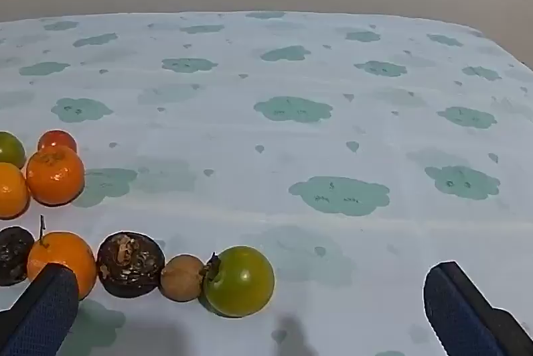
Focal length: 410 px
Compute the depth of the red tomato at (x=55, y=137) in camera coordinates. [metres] 0.293 m
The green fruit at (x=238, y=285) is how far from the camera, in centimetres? 18.9 cm
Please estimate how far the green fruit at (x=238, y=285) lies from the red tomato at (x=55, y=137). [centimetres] 19.3 cm
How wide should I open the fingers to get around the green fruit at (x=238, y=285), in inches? 1.4 in
